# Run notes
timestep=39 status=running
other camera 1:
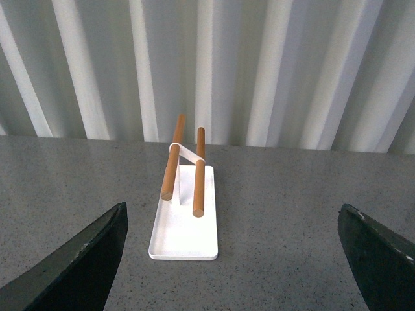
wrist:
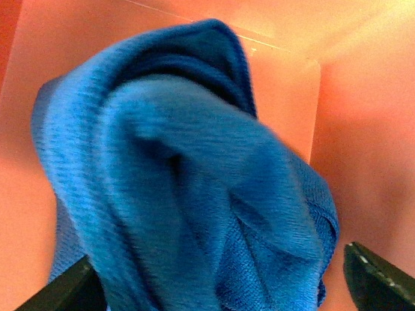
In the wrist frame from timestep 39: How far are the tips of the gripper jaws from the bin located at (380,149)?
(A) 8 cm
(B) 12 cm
B
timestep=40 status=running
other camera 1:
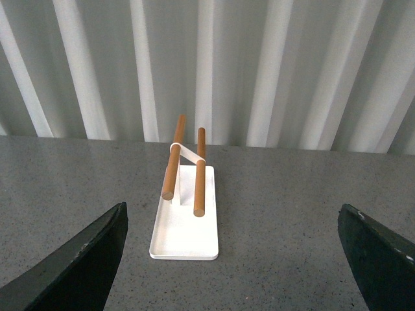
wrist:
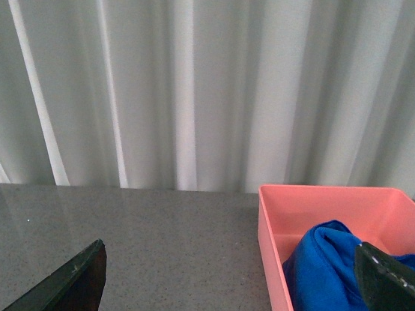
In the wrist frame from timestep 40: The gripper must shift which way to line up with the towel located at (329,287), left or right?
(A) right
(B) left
A
